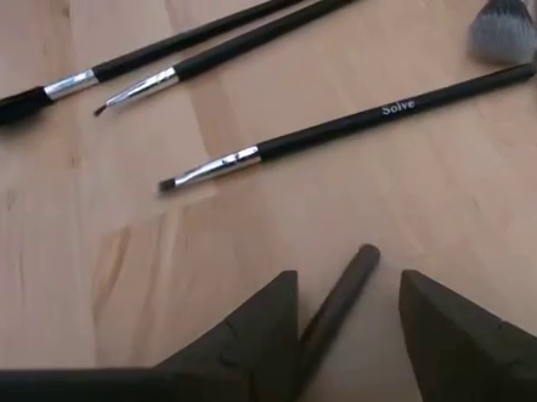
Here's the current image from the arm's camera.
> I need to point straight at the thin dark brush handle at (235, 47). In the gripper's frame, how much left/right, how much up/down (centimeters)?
4.2 left, then 6.5 up
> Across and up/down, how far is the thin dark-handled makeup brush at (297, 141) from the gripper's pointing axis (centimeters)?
1.7 left, then 3.5 up
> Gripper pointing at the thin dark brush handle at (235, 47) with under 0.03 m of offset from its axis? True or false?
false
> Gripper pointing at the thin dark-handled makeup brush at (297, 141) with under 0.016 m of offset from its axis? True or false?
false
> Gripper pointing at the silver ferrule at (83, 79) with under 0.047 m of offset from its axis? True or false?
false
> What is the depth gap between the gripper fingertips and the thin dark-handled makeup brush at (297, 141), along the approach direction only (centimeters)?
3.2
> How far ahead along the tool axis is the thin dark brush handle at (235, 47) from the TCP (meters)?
0.067
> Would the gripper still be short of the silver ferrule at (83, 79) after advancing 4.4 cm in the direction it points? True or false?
true
